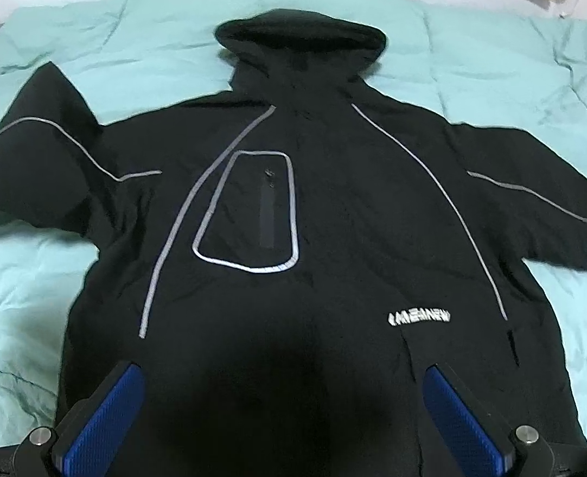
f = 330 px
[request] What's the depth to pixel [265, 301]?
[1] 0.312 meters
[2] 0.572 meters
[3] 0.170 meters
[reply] 1
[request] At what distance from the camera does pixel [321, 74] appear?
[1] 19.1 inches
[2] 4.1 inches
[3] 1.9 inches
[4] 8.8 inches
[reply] 1
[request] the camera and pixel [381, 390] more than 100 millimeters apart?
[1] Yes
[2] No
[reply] 1
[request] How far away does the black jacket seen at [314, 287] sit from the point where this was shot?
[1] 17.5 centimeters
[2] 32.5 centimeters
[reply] 2
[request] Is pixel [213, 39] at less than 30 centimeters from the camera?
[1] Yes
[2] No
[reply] 2
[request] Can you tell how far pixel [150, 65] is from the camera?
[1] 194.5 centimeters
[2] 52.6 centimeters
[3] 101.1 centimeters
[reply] 2
